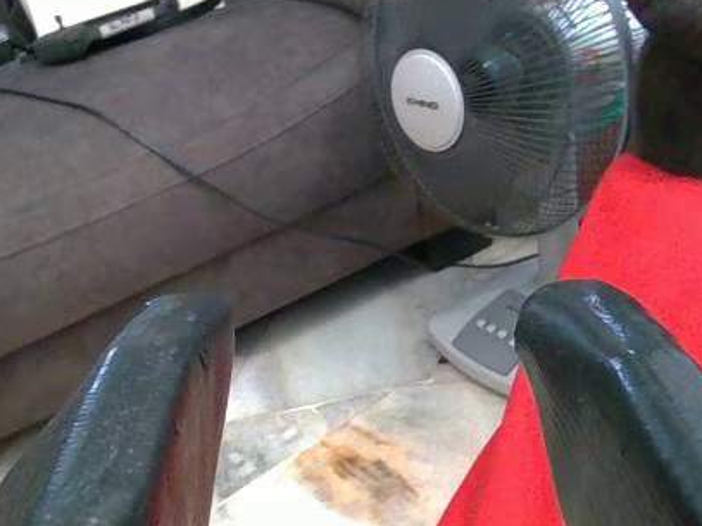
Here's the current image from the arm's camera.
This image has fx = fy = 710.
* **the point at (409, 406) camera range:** 893 millimetres.
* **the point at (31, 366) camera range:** 833 millimetres.
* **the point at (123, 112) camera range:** 792 millimetres.
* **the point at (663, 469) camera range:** 64 millimetres.
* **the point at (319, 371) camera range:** 975 millimetres.
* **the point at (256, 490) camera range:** 828 millimetres.
